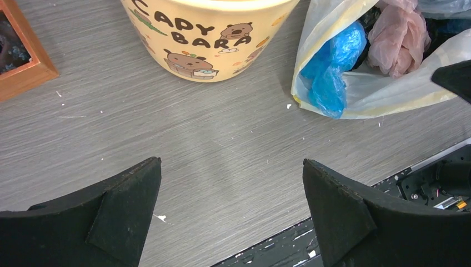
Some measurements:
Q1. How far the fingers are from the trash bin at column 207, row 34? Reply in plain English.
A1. Straight-line range from the fingertips to the trash bin at column 207, row 34: 5.3 in.

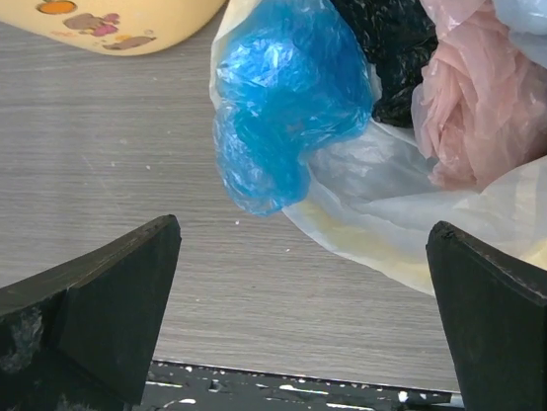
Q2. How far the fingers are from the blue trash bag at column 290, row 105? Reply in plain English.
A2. Straight-line range from the fingertips to the blue trash bag: 4.7 in.

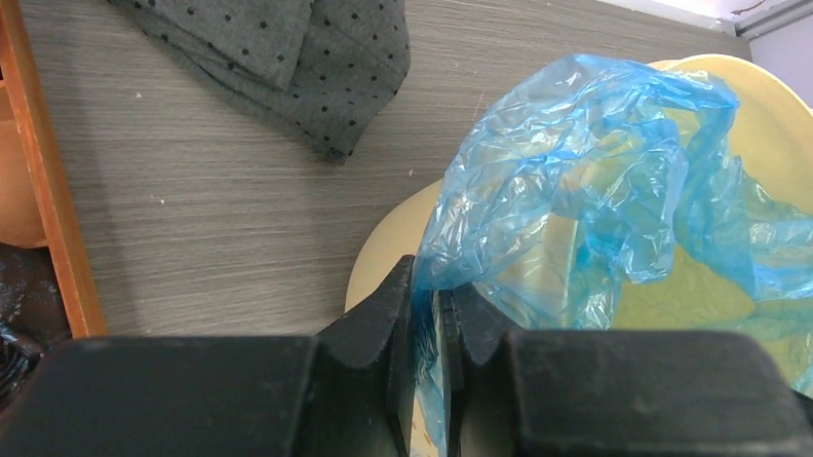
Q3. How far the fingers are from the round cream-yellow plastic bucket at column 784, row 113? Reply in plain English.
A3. Straight-line range from the fingertips to the round cream-yellow plastic bucket at column 784, row 113: 7.7 in.

